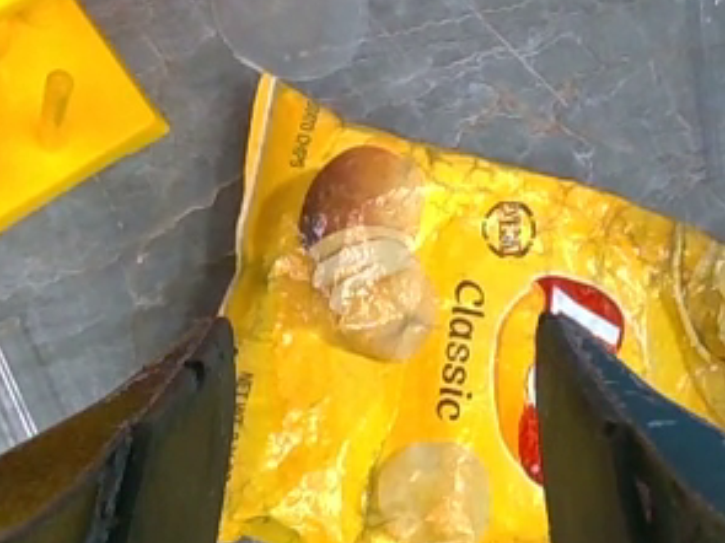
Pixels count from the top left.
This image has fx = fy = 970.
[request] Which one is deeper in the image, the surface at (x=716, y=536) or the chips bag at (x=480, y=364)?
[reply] The chips bag at (x=480, y=364).
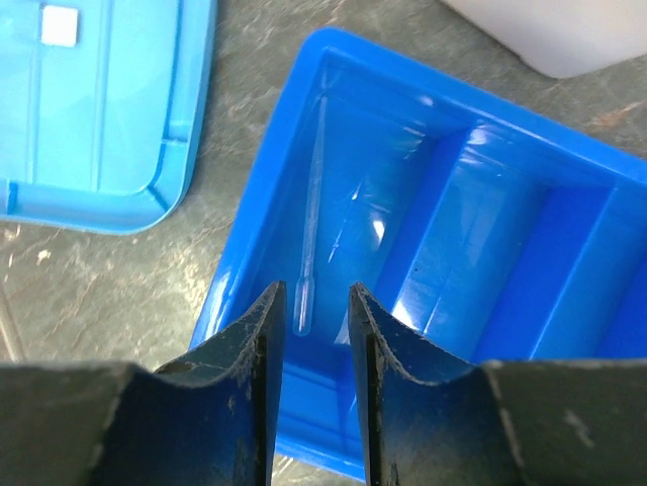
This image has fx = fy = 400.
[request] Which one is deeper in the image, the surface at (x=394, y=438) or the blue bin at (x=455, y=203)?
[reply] The blue bin at (x=455, y=203).
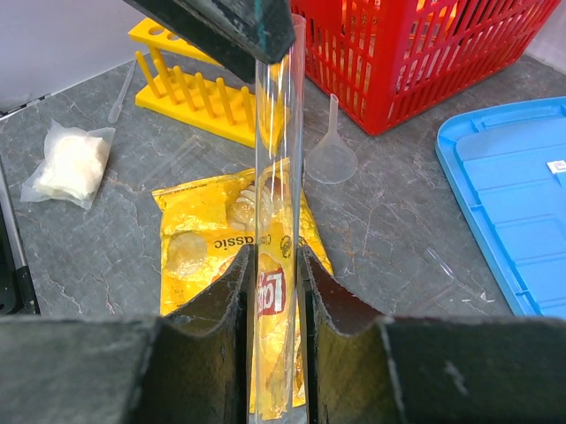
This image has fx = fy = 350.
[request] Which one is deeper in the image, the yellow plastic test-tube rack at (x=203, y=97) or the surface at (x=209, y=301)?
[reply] The yellow plastic test-tube rack at (x=203, y=97).
